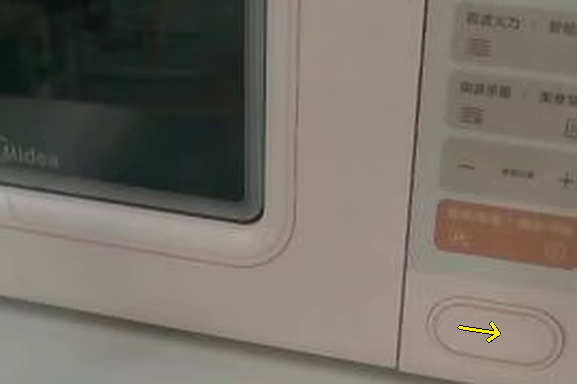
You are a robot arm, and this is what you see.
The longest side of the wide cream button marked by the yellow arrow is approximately 5.8 cm.
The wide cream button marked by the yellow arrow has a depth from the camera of 35.7 cm.
